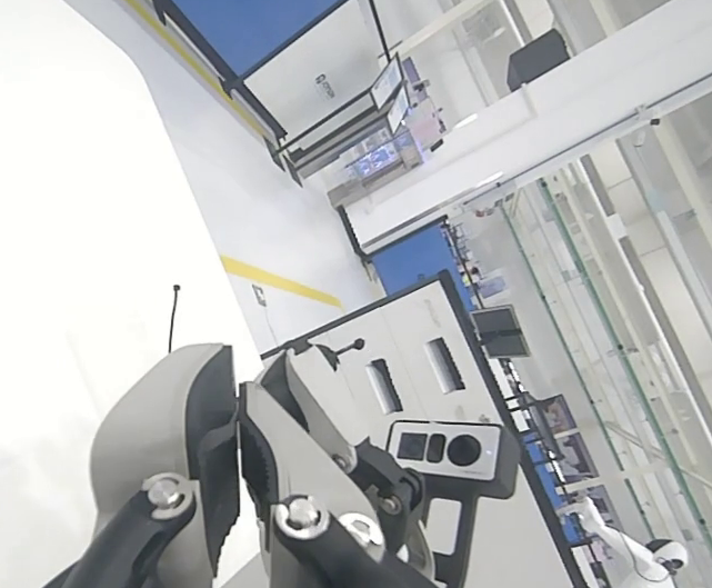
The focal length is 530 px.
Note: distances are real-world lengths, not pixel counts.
> Tell me how far it is between the point at <708, 584> and the point at <33, 409>. No need to be exact. Use a full sentence.
Between the point at <708, 584> and the point at <33, 409>, the distance is 5.6 metres.
> Depth reading at the point at <708, 584>? No need to be exact. Use a full sentence.
Along the camera's viewing axis, the point at <708, 584> is 4.4 metres out.
> The point at <237, 225> or the point at <289, 90>: which one is farther away from the camera? Use a full sentence.
Of the point at <237, 225> and the point at <289, 90>, the one sitting further away is the point at <289, 90>.
> Is the camera more than 7.2 metres away from the point at <324, 35>? Return a boolean.
False
> how far away is the point at <129, 355> from the camera in this shot
No need to be exact. Use a full sentence.
Looking through the camera, the point at <129, 355> is about 0.3 metres away.
> The point at <33, 409>: more than 0.1 metres from the lens or not? Return a boolean.
True
> Guess how far the point at <290, 10> is from the lens. No need to be exact. Use a full sentence.
From where the picture was taken, the point at <290, 10> is about 2.9 metres away.
